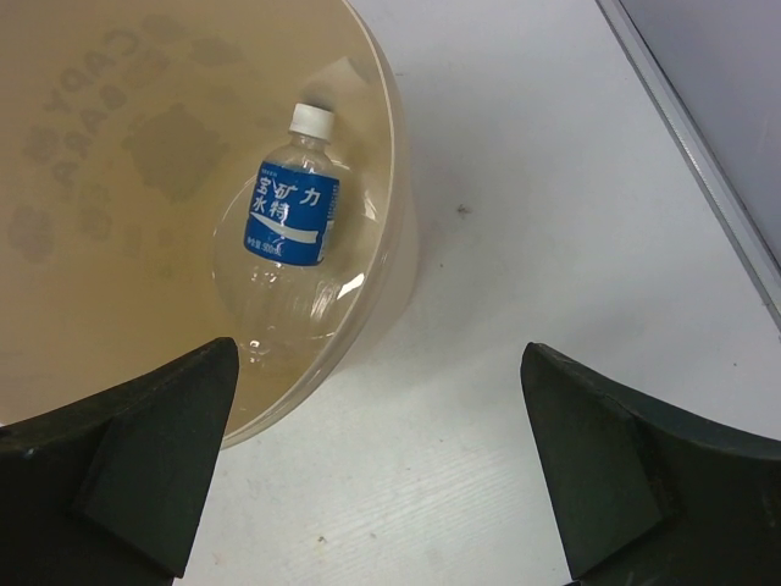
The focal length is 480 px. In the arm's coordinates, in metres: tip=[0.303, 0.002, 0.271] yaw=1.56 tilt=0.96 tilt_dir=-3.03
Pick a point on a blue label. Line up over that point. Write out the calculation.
Blue label: at (291, 232)
Spot straight below the gripper: (433, 338)
Offset right in the image ≈ -0.097 m
Offset up in the image ≈ 0.076 m
Image right, in the arm's axes = (cos(yaw), sin(yaw)) = (cos(1.56), sin(1.56)) = (0.011, 1.000)
Image up, in the arm's axes = (-sin(yaw), cos(yaw)) = (-1.000, 0.011)
Move = offset right * image right + offset up * image up = -0.097 * (0.011, 1.000) + 0.076 * (-1.000, 0.011) = (-0.077, -0.096) m
Goal = tip + move = (0.303, 0.002) + (-0.077, -0.096) = (0.226, -0.094) m
Length of the move = sqrt((-0.077)^2 + (-0.096)^2) = 0.123 m
Lined up before the move (within 0.02 m)? 0.123 >= 0.02, so no
